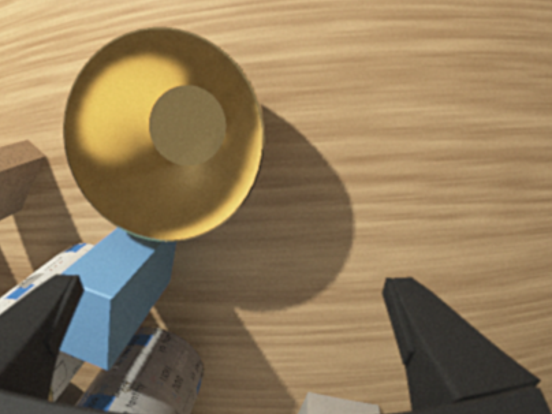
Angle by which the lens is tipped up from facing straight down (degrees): 18°
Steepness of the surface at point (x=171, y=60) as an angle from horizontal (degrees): 52°
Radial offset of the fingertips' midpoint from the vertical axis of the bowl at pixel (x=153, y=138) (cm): 6.4 cm
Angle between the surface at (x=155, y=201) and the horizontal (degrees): 59°
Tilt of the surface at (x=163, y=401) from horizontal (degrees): 90°
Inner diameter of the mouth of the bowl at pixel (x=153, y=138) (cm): 10.9 cm
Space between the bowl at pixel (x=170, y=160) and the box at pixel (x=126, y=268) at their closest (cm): 1.0 cm
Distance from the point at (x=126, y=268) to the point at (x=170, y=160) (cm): 8.4 cm
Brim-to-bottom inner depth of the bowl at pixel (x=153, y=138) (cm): 5.4 cm
